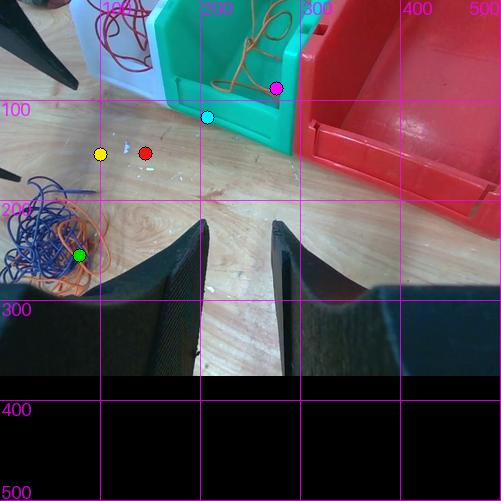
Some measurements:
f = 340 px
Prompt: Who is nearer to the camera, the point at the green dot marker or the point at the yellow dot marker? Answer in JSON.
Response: {"estimate": "point at the green dot marker"}

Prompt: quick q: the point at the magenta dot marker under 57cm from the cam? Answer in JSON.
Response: {"estimate": true}

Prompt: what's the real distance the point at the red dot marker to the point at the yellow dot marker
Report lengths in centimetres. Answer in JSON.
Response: {"estimate_cm": 6.0}

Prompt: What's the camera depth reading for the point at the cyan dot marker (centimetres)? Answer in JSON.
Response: {"estimate_cm": 25.3}

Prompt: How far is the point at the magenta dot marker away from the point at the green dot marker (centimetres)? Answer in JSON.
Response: {"estimate_cm": 21.7}

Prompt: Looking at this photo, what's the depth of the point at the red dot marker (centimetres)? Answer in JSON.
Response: {"estimate_cm": 31.6}

